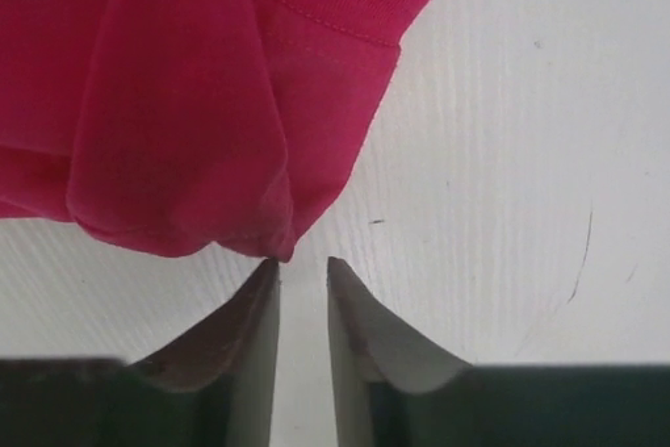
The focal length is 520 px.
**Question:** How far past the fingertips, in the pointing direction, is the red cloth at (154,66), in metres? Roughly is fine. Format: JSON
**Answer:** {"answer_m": 0.02}

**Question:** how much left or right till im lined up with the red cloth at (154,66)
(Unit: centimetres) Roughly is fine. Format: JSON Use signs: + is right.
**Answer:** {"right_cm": -3}

